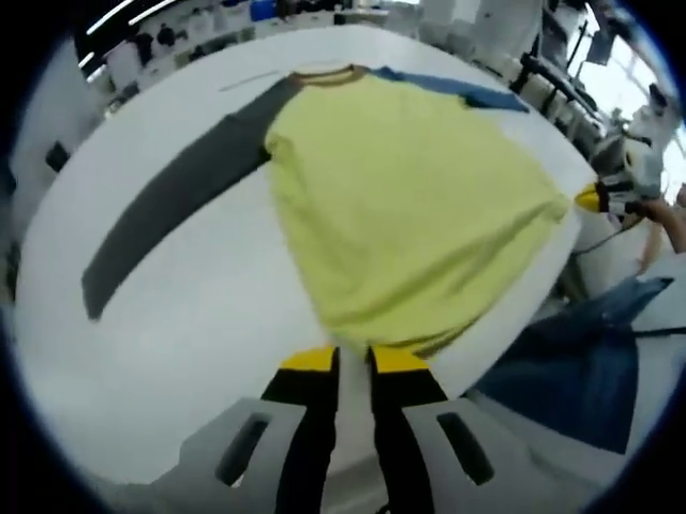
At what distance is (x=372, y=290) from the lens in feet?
0.523

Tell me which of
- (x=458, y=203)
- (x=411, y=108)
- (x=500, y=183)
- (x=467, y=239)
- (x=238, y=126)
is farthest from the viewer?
(x=411, y=108)

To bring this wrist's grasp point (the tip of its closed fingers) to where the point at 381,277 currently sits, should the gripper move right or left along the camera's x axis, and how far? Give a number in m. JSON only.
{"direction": "right", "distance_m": 0.024}

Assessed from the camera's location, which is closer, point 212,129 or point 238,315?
point 238,315

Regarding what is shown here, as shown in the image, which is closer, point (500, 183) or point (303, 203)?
point (303, 203)

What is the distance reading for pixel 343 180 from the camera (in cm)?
20.3

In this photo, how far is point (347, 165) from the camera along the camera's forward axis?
0.692 feet

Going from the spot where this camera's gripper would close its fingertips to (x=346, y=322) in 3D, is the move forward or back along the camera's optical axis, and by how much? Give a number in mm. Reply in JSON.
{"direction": "forward", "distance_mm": 29}

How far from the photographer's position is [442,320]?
15.6 cm

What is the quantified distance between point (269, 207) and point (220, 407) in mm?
174

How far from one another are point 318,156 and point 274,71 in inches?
13.38

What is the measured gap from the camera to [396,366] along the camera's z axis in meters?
0.093

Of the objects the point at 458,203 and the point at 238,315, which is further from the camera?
the point at 458,203

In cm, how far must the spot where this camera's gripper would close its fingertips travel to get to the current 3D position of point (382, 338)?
3.6

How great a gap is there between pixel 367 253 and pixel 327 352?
8.6cm

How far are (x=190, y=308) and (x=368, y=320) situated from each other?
144 millimetres

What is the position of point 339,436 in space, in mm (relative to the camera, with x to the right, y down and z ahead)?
(-8, 127, 118)

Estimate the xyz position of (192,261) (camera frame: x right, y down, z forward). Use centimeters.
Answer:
(-14.1, 1.0, 16.6)

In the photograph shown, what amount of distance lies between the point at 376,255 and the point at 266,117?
0.789ft

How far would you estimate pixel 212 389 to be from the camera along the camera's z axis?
12.4 centimetres

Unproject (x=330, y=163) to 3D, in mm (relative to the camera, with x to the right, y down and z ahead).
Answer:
(-20, -85, 210)

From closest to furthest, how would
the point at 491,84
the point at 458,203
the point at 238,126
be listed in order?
the point at 458,203
the point at 238,126
the point at 491,84

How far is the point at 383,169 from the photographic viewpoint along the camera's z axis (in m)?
0.213

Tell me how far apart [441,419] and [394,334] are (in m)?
0.094

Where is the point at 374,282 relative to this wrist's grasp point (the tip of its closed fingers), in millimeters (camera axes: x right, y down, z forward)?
(19, -28, 38)

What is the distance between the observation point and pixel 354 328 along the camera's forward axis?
152 millimetres

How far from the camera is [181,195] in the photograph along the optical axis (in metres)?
0.195
